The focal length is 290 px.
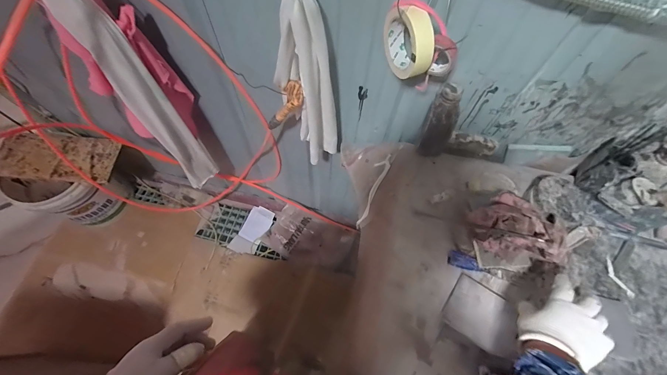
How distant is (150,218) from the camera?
4.420 ft

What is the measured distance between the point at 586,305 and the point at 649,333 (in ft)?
0.93

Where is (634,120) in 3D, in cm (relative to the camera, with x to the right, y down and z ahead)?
(57.4, -12.9, 56.0)

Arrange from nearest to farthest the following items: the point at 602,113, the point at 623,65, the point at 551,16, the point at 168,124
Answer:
the point at 551,16, the point at 623,65, the point at 602,113, the point at 168,124

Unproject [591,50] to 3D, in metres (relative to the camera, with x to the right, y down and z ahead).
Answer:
(0.417, -0.221, 0.475)

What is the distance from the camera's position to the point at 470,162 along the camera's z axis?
702 mm

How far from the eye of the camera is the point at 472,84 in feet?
1.91

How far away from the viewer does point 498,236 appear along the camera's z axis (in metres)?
0.56

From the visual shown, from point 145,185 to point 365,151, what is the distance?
1202 mm

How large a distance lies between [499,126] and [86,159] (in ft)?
4.41

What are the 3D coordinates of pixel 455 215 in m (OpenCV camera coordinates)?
(0.260, 0.060, 0.628)

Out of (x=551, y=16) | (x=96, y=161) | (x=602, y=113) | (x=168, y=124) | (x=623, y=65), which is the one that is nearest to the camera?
(x=551, y=16)

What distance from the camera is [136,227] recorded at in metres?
1.33

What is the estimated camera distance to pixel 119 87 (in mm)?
631

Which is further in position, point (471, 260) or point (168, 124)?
point (168, 124)

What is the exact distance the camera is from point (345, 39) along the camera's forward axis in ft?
1.86

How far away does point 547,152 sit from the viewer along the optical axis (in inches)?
26.05

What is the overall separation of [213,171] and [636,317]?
44.44 inches

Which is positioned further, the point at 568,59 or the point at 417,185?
the point at 417,185

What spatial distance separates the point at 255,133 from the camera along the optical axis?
939mm

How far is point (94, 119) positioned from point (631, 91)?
1454 mm

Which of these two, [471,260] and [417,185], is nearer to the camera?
[471,260]

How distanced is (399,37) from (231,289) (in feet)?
3.79
